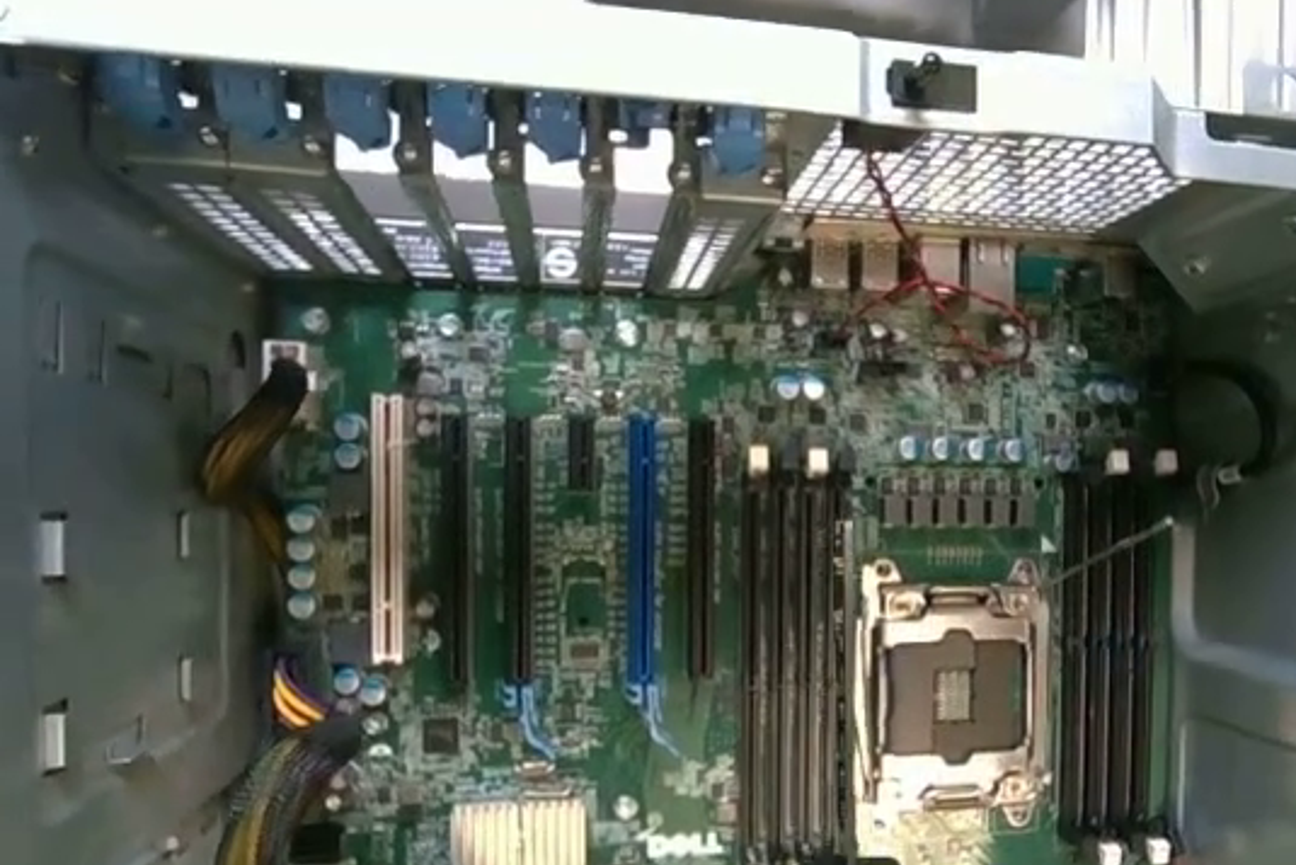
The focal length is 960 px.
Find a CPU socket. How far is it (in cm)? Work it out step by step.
Position in the image: (950, 657)
Endpoints: (948, 804), (952, 584)
Span in the image = √((952 - 948)² + (804 - 584)²) = 220 px
Real span ≈ 8.2 cm
Depth = focal length · real span / span in the image = 960 · 8.2 / 220 = 35.8 cm
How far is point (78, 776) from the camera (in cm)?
19.7
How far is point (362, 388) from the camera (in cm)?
31.2
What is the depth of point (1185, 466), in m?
0.367
